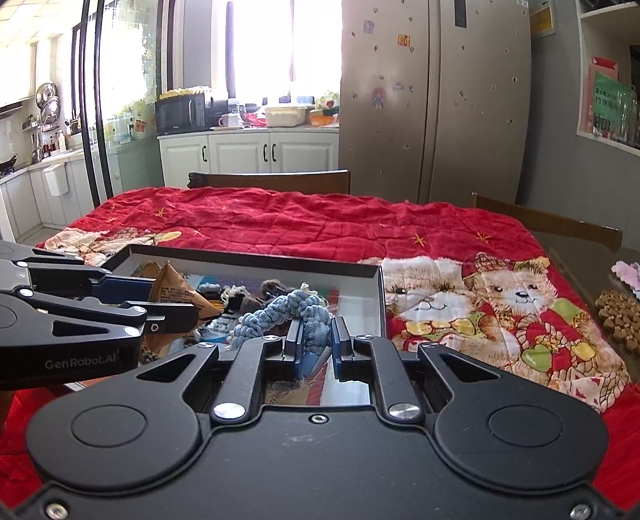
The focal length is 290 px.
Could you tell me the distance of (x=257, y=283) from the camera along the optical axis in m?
0.32

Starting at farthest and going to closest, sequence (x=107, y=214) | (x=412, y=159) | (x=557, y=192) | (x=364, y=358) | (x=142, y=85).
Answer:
(x=142, y=85) → (x=412, y=159) → (x=557, y=192) → (x=107, y=214) → (x=364, y=358)

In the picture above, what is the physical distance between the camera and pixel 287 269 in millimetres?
319

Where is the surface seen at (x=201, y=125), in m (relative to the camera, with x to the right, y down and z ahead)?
(-0.794, -0.862, 1.792)

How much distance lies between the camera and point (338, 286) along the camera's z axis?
31.4 cm

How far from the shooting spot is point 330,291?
0.31m

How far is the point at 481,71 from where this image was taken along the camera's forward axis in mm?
1019

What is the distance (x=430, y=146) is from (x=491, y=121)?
335mm

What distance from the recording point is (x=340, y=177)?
0.73 metres

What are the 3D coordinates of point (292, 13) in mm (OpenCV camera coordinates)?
(-192, -1798, 1713)

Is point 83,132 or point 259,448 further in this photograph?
point 83,132

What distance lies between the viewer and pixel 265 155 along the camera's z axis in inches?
70.88

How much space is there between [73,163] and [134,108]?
2.966 feet

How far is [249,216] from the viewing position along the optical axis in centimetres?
49.8

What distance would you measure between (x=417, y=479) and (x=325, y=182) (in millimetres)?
748

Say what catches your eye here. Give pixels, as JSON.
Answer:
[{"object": "blue rope", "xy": [297, 312]}]

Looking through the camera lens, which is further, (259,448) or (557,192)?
(557,192)

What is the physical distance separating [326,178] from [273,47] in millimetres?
1825
